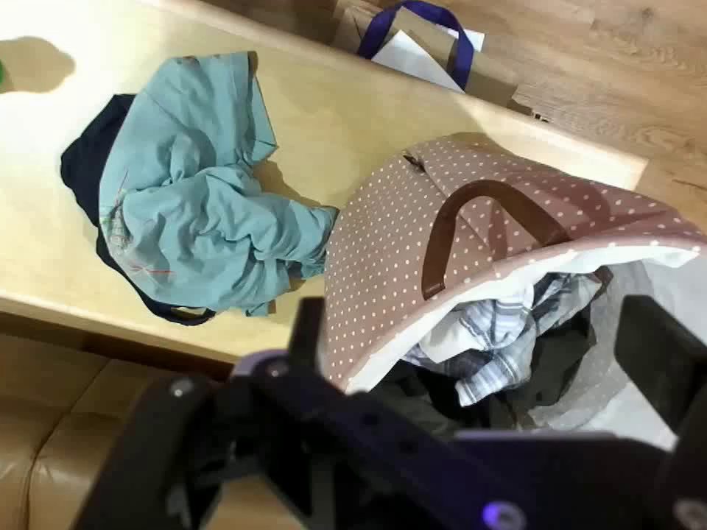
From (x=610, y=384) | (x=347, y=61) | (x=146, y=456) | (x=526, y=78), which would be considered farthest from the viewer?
(x=526, y=78)

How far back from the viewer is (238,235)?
72.8 centimetres

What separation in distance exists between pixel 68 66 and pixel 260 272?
1.212 feet

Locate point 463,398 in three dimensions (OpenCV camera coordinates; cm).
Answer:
(12.5, 15.1, 60.6)

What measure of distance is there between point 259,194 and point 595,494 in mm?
701

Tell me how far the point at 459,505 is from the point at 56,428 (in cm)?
115.6

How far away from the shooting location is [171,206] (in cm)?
69.0

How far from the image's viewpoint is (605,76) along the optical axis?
121.6cm

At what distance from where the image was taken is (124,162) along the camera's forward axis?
0.701 metres

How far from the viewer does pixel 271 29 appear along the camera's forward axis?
2.405ft

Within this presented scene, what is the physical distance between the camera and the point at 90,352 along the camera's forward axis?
1323 millimetres

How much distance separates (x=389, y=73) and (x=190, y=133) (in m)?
0.279

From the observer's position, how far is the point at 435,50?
0.935 meters

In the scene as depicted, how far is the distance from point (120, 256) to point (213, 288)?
0.403ft

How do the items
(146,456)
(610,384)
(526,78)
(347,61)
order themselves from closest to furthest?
(146,456) < (610,384) < (347,61) < (526,78)

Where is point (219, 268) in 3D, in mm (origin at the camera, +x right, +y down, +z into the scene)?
(-181, 4, 740)

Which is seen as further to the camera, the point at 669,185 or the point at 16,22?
the point at 669,185

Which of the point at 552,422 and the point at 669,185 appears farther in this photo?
the point at 669,185

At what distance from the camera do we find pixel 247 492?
994mm

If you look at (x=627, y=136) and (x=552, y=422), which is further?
(x=627, y=136)

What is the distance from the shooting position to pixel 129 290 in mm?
844

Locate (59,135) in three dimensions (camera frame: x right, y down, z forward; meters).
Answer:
(-0.405, -0.180, 0.764)

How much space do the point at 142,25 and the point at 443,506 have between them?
0.787 meters
